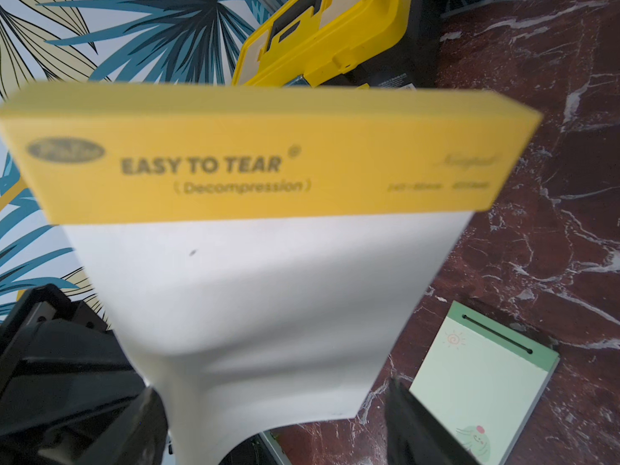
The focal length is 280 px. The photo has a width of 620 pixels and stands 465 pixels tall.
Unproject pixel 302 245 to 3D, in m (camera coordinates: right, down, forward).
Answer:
(-0.002, 0.003, 0.066)

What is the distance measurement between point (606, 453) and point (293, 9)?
0.62 meters

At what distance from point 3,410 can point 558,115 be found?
50.8cm

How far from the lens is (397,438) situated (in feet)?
0.29

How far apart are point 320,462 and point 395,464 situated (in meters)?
0.40

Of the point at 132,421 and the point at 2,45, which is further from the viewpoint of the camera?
the point at 2,45

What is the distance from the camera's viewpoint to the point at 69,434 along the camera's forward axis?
0.364ft

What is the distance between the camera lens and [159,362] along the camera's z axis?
8.6cm

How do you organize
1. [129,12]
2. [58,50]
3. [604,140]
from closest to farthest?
[604,140] → [58,50] → [129,12]

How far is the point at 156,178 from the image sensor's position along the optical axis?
0.05 m

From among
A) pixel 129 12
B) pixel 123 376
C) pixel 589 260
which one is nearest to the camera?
pixel 123 376

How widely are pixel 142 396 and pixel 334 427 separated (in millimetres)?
403

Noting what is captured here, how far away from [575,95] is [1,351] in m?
0.53

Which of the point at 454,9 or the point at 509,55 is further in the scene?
the point at 454,9

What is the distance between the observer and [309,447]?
426 mm

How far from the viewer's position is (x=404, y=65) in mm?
408

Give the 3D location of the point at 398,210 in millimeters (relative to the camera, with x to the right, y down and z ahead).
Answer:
(19, -5, 65)

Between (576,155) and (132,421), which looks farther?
(576,155)

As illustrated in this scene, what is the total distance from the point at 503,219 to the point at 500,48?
0.757 feet

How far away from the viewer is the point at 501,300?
13.33 inches

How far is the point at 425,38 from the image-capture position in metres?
0.42

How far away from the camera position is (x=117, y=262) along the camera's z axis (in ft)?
0.19

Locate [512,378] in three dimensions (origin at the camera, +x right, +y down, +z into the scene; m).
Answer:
(0.191, 0.131, 0.301)
